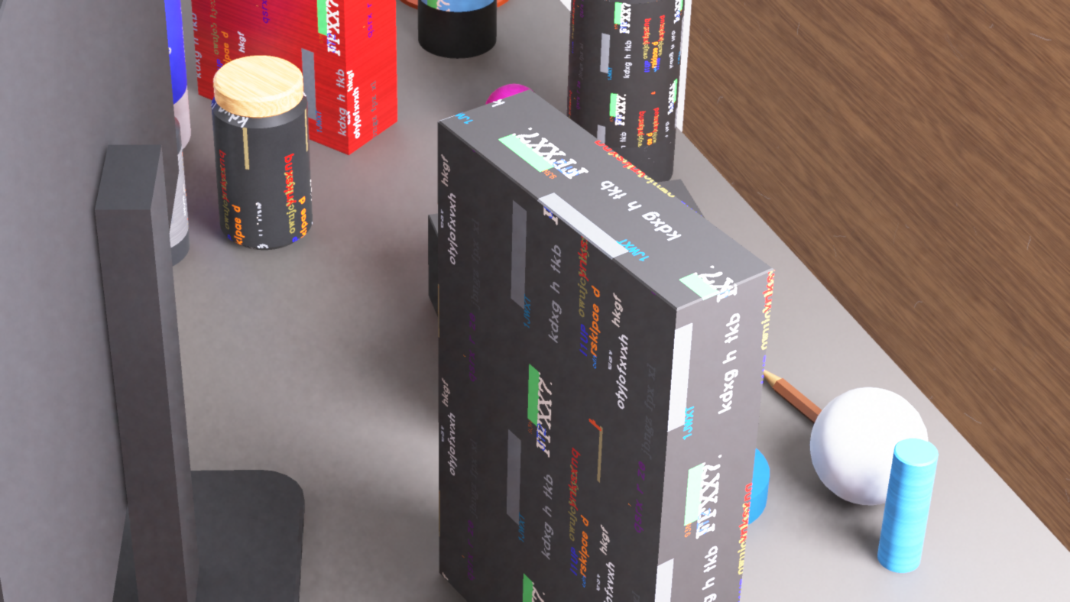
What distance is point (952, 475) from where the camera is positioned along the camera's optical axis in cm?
130.2

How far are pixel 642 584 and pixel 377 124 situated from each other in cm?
62.3

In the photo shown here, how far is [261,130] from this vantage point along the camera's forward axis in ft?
4.63

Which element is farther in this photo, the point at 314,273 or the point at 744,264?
the point at 314,273

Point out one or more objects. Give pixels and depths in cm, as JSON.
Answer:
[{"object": "box", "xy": [588, 371], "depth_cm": 101.5}, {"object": "cylinder", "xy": [907, 504], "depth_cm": 120.4}]

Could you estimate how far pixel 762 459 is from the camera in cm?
128.1

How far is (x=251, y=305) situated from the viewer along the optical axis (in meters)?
1.42

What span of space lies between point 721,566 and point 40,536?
33.8 centimetres

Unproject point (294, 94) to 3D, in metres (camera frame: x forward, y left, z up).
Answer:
(1.414, 0.152, 0.131)

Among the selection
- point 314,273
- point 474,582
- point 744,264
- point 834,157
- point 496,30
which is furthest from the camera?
point 834,157

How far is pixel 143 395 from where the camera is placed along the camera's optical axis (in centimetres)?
107.0

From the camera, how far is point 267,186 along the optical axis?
1.44 m

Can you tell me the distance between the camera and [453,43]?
167.3 centimetres

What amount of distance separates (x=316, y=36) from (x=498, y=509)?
1.644ft

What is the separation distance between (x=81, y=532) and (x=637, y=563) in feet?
0.83

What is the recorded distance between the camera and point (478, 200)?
3.433 feet

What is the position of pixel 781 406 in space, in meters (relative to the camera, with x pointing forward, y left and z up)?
(1.351, -0.149, -0.064)

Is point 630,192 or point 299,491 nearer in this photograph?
point 630,192
